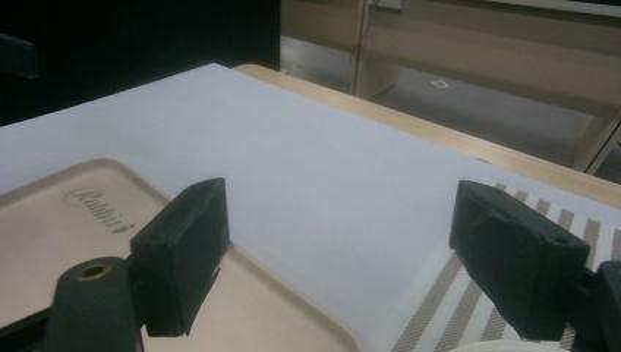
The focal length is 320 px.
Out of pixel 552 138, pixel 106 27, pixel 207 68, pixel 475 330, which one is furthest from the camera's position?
pixel 552 138

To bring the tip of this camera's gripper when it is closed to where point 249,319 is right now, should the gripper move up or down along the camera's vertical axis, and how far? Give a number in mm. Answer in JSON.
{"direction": "down", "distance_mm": 101}

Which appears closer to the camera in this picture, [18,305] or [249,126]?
[18,305]

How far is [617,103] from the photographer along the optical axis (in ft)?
3.964

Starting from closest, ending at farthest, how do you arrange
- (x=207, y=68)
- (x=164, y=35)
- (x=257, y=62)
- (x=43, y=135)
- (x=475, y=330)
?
(x=475, y=330) < (x=43, y=135) < (x=207, y=68) < (x=164, y=35) < (x=257, y=62)

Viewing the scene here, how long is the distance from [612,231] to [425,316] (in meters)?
0.242

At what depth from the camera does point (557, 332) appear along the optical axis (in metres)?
0.066

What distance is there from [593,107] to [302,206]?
149.8cm

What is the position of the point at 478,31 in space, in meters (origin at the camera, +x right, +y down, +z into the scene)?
(0.714, -0.611, 1.342)

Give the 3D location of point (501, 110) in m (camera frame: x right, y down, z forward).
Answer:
(1.318, -0.446, 2.176)

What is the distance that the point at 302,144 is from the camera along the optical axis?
0.440 meters

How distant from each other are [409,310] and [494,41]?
1.446 metres

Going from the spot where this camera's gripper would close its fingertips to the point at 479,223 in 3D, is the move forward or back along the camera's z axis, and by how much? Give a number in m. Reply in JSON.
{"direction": "back", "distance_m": 0.037}

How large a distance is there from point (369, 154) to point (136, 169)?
294mm

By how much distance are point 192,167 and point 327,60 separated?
2.307 m

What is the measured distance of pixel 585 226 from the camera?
32.9 centimetres

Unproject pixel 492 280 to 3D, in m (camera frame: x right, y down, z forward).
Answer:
(0.043, 0.025, 0.075)

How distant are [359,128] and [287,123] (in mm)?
109

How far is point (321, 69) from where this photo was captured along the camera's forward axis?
8.085 feet

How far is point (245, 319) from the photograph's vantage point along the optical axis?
0.238 meters

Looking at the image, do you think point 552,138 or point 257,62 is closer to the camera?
point 257,62

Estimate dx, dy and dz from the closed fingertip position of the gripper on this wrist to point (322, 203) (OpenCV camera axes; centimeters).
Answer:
(0.5, 2.3, 23.6)

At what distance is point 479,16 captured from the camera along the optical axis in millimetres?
1316

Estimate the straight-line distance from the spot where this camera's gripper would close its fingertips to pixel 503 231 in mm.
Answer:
55

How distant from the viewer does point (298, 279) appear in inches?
10.62

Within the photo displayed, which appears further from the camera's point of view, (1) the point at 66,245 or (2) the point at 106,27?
(2) the point at 106,27

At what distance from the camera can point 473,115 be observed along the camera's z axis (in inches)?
83.08
